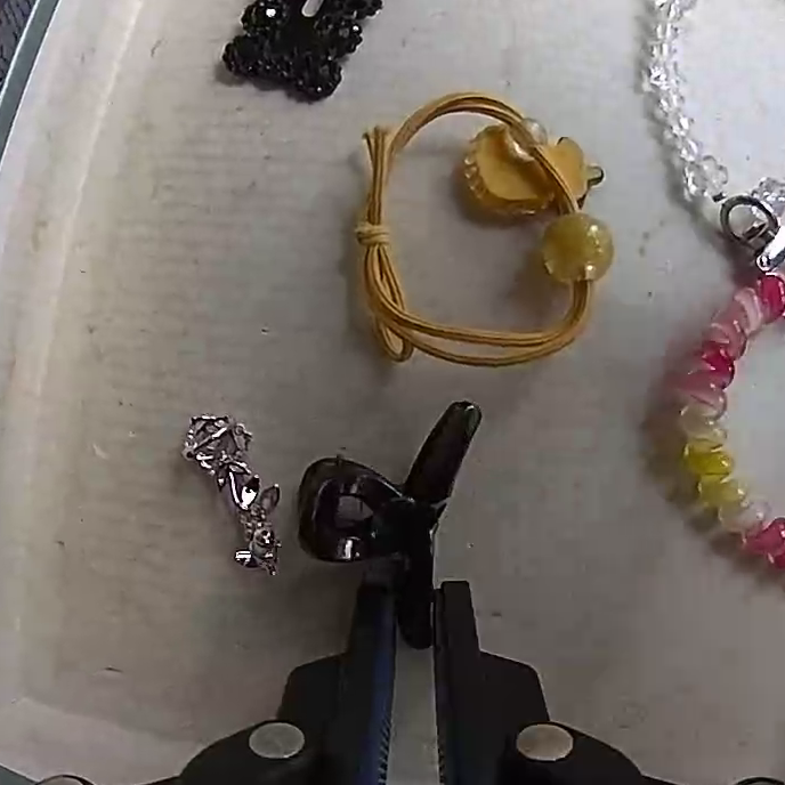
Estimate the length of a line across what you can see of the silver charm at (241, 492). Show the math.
True span ≈ 3.3 cm
Edges: (203, 415), (278, 567)
Span in the image = √((278 - 203)² + (567 - 415)²) = 169 px
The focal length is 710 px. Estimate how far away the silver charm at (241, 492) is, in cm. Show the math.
Distance = focal length · true span / span in the image = 710 · 3.3 / 169 = 13.9 cm
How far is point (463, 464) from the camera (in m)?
0.132
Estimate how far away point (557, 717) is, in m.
0.129
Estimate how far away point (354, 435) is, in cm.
13.3
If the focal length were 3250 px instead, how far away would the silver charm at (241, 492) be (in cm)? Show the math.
Distance = focal length · true span / span in the image = 3250 · 3.3 / 169 = 63.5 cm
